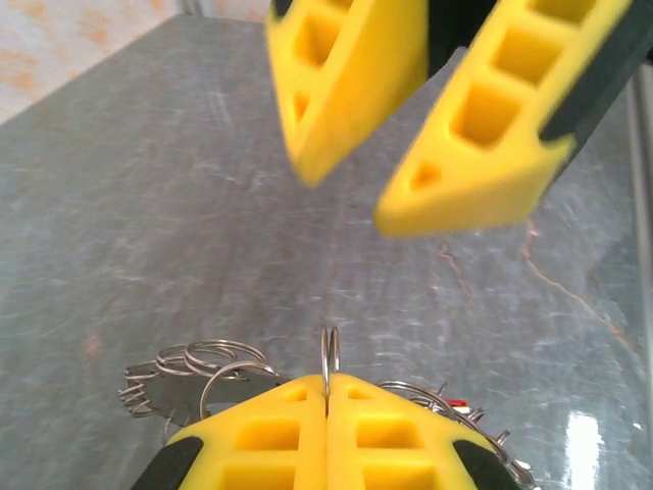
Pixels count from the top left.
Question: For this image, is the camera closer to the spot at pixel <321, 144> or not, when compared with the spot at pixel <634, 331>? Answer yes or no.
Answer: yes

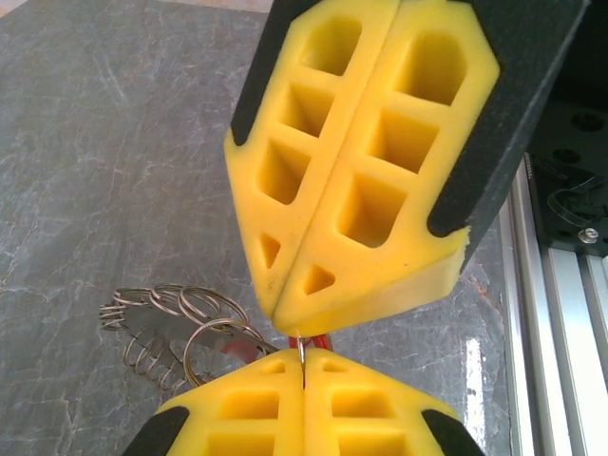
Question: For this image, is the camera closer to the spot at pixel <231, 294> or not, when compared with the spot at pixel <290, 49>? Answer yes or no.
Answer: no

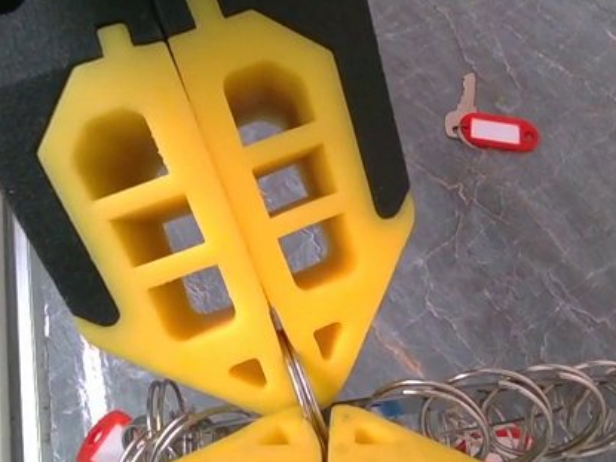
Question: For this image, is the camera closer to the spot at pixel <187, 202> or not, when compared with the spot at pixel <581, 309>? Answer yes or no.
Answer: yes

